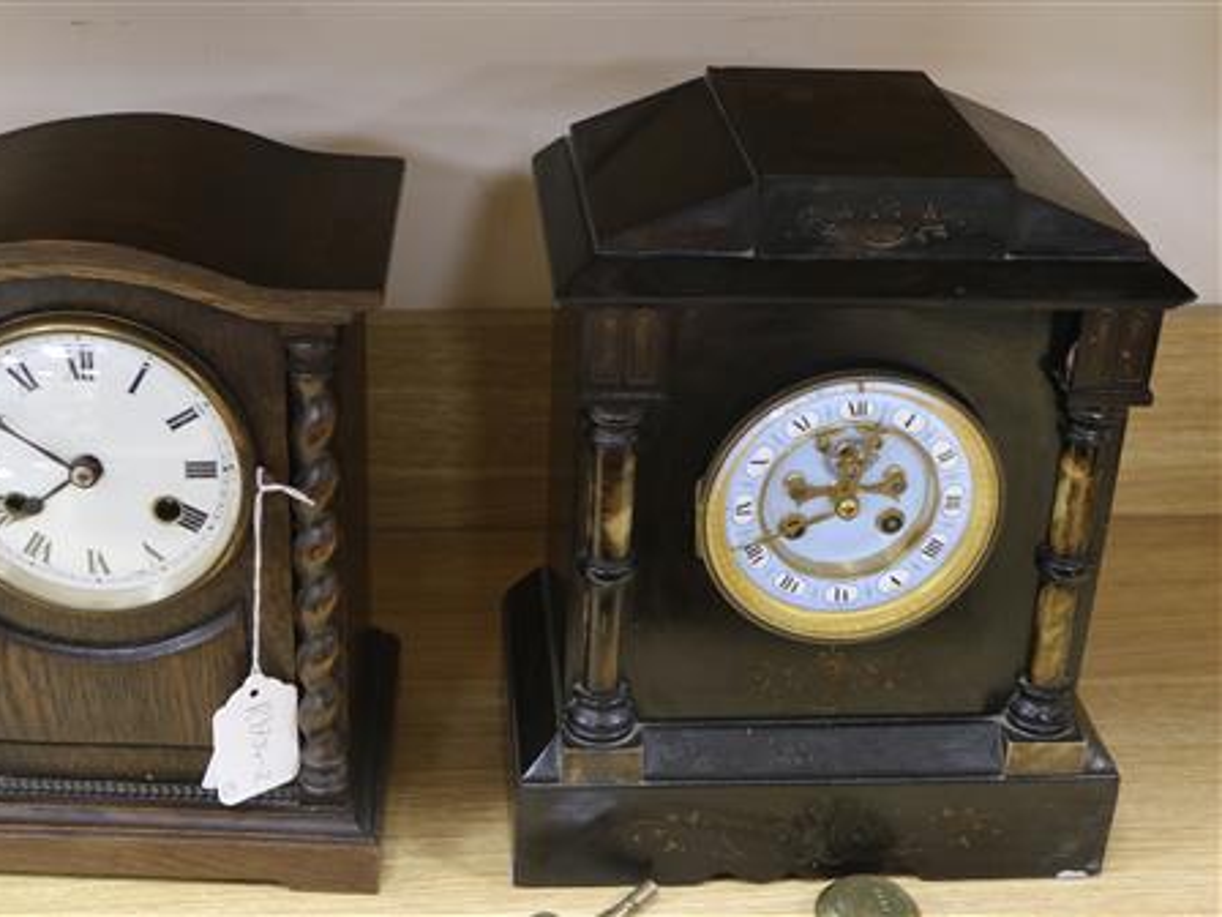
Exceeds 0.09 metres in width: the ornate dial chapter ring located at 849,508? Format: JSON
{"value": true}

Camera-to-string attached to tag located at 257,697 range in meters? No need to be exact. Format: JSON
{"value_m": 1.3}

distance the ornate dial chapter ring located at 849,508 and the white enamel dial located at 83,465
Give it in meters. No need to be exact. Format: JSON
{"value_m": 0.3}

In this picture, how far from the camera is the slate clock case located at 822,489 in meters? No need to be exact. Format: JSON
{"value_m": 1.2}

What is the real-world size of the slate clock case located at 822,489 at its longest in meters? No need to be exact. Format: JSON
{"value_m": 0.3}

